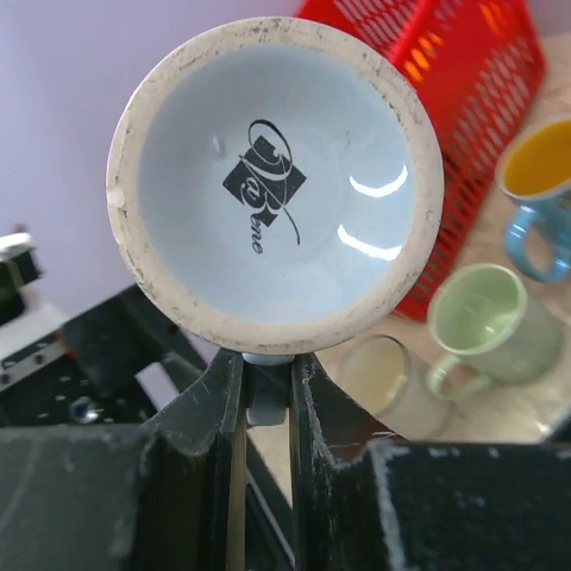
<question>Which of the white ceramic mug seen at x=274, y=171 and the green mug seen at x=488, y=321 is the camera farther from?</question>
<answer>green mug</answer>
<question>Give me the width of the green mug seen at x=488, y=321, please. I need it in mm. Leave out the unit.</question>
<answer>116</answer>
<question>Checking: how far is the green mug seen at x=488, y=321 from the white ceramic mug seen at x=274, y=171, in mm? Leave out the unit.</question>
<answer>439</answer>
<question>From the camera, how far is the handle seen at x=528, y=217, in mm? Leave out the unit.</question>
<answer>393</answer>
